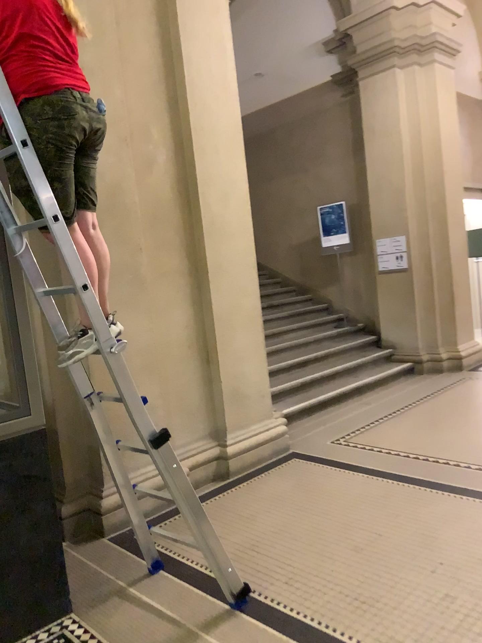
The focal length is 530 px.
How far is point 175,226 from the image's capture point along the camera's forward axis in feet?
13.2

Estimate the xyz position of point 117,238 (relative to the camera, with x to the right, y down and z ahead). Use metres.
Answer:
(-0.84, -0.55, 3.62)

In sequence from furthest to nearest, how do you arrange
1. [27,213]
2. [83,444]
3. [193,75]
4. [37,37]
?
[193,75], [83,444], [27,213], [37,37]

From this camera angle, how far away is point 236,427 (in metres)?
4.34

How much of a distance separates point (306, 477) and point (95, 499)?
1498 millimetres

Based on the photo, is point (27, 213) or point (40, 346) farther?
point (40, 346)

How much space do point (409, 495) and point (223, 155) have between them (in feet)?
9.20

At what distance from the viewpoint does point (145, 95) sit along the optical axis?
3.87 m

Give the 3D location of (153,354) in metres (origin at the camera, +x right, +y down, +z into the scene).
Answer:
(-0.63, 0.25, 3.81)

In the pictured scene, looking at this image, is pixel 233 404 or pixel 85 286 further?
pixel 233 404

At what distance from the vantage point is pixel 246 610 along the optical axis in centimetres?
247

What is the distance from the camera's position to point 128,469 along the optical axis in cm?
327

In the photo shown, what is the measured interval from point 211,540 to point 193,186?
266 centimetres

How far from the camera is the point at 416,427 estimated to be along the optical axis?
15.4ft

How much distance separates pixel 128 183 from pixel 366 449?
278 cm

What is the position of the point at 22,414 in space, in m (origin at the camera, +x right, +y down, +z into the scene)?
(-1.04, 0.45, 2.53)

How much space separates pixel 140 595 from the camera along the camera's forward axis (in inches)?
105

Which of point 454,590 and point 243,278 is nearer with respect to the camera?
point 454,590

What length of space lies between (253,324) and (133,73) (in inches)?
82.5

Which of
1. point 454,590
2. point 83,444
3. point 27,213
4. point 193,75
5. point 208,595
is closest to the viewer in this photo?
point 27,213

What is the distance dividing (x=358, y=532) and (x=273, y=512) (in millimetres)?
600

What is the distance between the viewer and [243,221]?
14.4 feet

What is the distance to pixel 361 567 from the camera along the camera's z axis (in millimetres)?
2689
